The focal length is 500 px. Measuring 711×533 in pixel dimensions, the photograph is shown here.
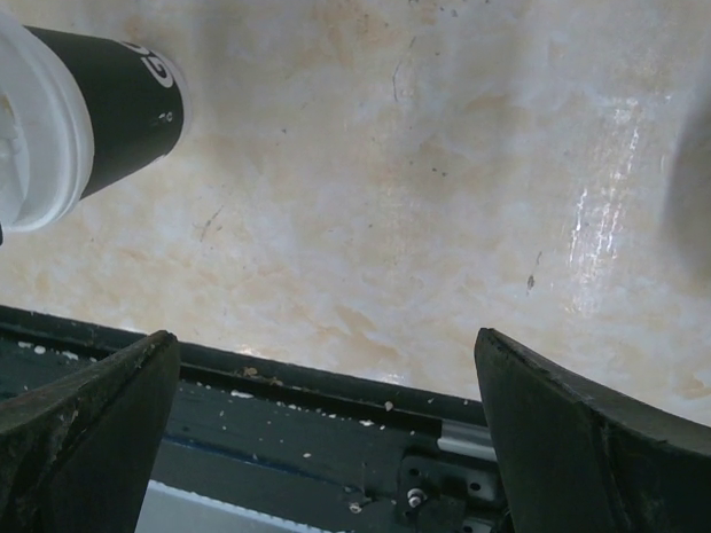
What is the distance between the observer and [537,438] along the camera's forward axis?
0.105m

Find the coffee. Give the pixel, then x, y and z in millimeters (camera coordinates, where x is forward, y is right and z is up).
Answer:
(123, 101), at (223, -106, 76)

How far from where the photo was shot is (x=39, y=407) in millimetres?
85

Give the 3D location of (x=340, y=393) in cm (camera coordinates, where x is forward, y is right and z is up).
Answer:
(34.6, -1.1, -8.9)

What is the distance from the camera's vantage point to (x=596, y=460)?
0.082m

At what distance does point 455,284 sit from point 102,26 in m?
0.253

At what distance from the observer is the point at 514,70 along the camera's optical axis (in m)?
0.236

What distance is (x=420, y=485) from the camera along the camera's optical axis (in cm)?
33.9

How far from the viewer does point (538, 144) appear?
24.5 cm

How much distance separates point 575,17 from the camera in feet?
0.725

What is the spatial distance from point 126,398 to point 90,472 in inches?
0.76

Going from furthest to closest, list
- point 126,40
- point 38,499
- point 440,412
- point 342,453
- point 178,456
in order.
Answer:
1. point 178,456
2. point 342,453
3. point 440,412
4. point 126,40
5. point 38,499

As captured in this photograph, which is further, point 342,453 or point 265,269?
point 342,453

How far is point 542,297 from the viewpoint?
275 millimetres

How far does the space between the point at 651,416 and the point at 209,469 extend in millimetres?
383

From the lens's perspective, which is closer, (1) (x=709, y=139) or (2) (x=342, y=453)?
(1) (x=709, y=139)

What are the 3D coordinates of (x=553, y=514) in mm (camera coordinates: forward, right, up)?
(98, 39, -49)

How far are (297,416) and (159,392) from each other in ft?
0.781
